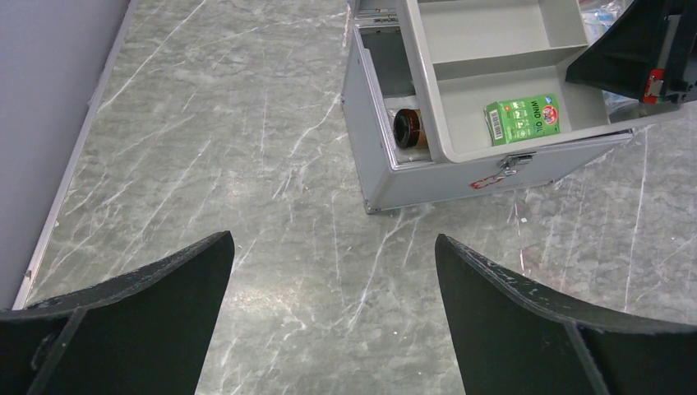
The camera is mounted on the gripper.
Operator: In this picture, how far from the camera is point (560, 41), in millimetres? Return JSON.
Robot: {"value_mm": 300}
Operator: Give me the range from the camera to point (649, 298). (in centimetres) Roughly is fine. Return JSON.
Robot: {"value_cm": 41}
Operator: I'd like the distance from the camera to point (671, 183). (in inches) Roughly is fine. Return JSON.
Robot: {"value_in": 19}
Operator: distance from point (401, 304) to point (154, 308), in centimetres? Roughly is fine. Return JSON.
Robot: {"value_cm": 31}
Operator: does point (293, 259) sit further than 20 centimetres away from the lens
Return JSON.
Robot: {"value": true}
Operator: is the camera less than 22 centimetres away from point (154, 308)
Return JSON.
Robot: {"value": true}
